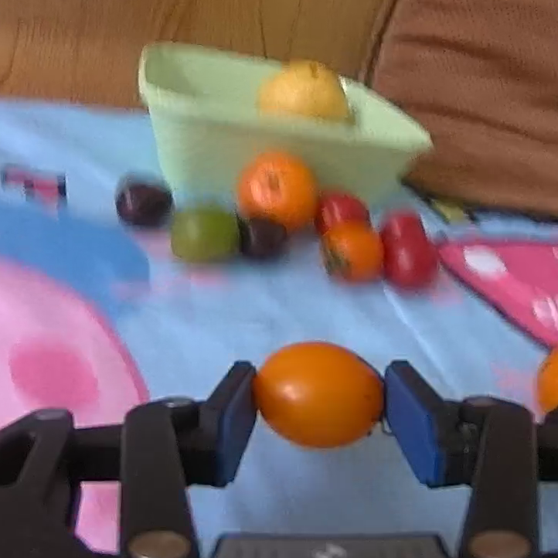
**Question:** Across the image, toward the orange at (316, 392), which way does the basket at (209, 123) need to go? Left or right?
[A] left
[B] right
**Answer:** B

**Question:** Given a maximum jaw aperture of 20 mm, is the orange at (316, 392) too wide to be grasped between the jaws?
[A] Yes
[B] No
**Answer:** A

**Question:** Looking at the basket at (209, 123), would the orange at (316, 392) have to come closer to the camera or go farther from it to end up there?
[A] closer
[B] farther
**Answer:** B

